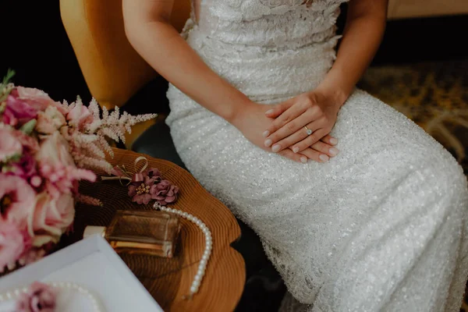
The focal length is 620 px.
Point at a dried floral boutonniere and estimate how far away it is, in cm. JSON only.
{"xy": [146, 184], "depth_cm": 97.3}
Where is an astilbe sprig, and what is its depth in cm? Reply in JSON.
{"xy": [96, 132], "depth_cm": 91.2}
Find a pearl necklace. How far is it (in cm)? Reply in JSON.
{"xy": [207, 245], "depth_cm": 90.3}
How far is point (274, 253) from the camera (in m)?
1.11
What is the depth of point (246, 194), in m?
1.11
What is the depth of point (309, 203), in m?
1.05
